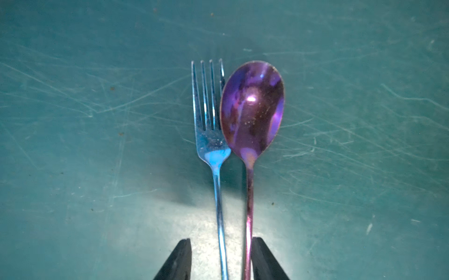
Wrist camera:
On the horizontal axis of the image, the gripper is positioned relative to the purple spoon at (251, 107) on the left.
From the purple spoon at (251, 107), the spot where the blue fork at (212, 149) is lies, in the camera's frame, 2.5 centimetres to the left, 2.4 centimetres down and 1.0 centimetres forward.
